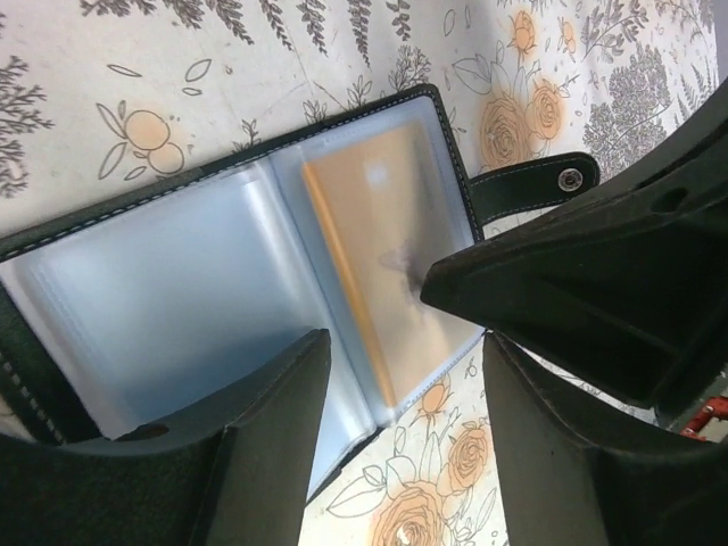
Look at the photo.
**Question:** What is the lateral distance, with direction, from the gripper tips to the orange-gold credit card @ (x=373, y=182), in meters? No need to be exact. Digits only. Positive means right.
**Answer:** -0.01

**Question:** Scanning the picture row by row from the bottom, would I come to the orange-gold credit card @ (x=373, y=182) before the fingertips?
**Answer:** no

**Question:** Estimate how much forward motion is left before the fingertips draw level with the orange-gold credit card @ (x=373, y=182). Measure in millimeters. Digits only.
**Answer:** 50

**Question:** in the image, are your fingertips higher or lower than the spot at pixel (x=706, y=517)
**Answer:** higher

